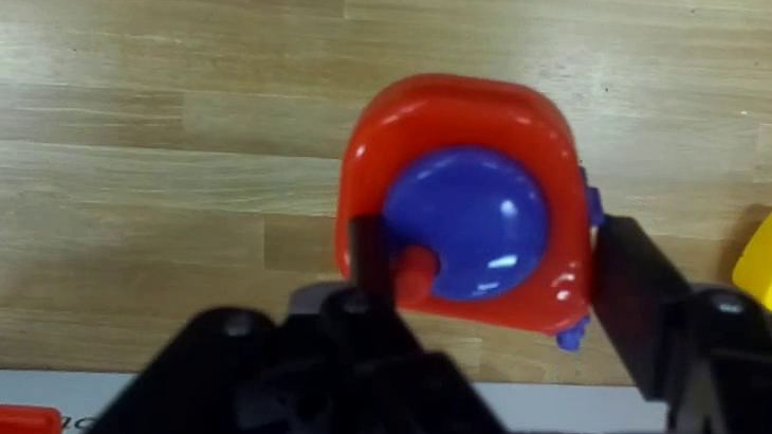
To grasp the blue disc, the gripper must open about 3.3 centimeters.
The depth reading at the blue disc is 15.7 centimeters.
